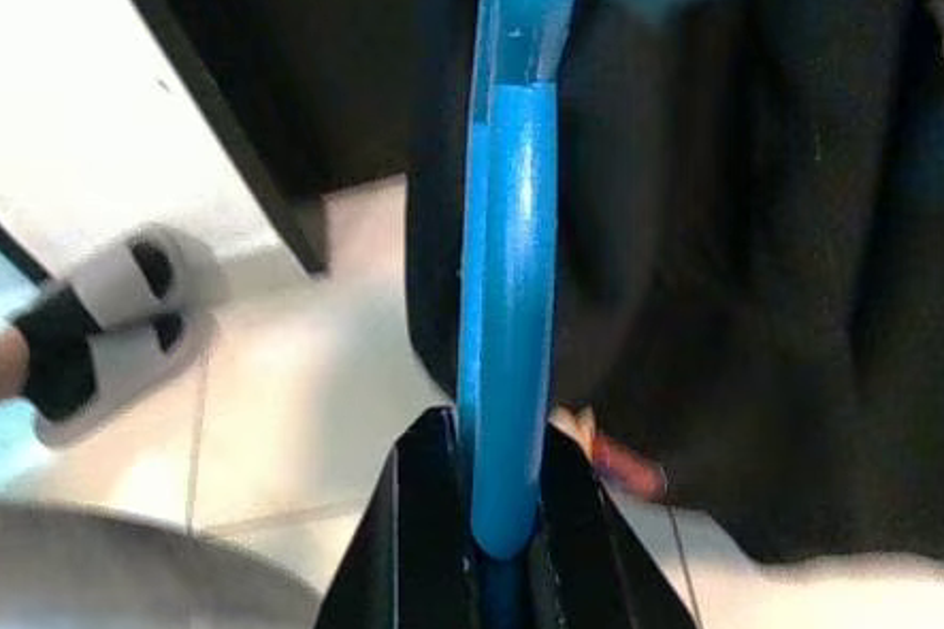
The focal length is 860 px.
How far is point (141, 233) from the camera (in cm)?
109.0
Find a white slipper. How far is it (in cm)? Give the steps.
Position in the image: (133, 363)
Endpoints: (96, 336), (138, 400)
Span in pixels = √((138 − 96)² + (400 − 336)²) = 77 px
Actual span ≈ 10.1 cm
Depth = focal length × actual span / span in pixels = 860 × 10.1 / 77 = 112.8 cm
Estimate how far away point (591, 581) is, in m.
0.073
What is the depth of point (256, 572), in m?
0.442
